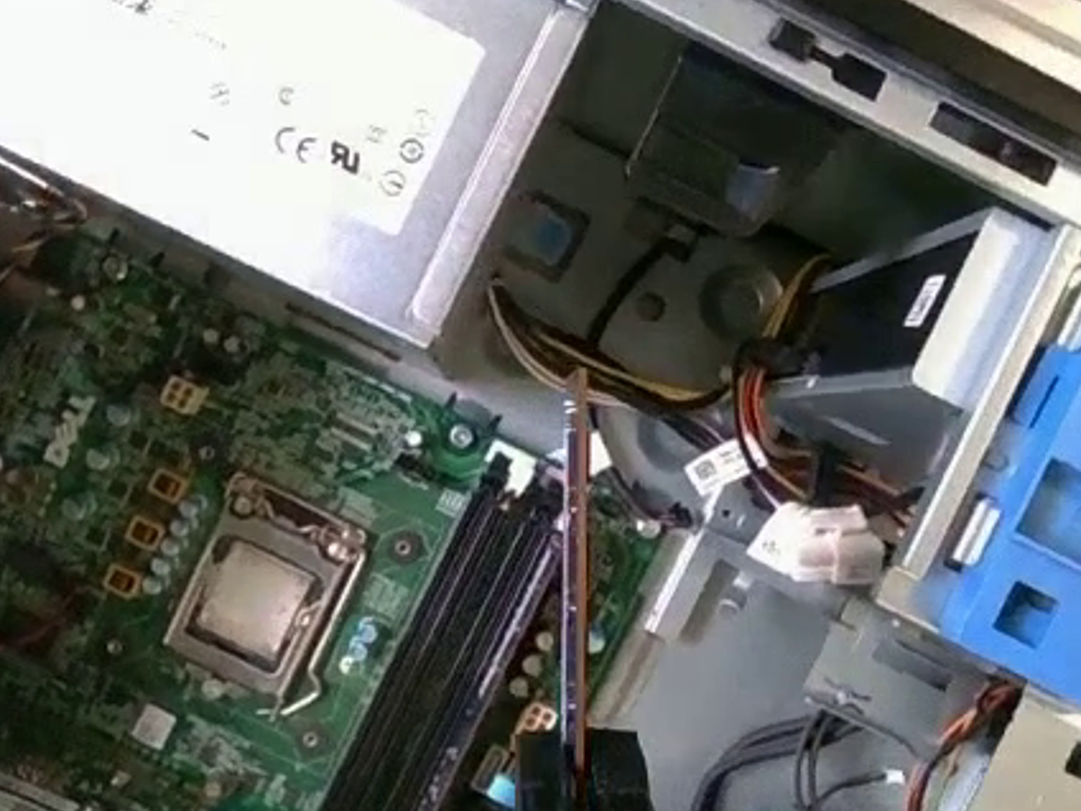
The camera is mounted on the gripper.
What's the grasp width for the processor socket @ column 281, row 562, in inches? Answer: Best guess: 1.9in.
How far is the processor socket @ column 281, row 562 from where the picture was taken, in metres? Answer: Roughly 0.343m.
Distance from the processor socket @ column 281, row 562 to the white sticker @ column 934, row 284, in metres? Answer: About 0.222m apart.
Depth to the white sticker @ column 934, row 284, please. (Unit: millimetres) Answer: Looks like 218mm.
